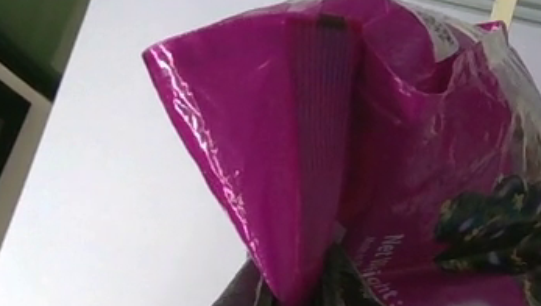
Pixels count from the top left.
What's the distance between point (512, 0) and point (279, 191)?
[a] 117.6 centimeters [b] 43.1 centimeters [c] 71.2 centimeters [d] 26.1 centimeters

b

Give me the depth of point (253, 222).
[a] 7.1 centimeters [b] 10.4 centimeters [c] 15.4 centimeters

b

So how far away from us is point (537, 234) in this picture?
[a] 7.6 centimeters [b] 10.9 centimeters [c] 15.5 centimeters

c

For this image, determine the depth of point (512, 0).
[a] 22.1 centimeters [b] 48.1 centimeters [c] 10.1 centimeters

b

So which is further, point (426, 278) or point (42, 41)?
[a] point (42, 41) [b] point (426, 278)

a

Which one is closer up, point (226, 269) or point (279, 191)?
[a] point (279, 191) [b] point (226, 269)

a

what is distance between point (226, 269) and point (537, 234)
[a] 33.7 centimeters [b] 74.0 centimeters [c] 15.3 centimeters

b

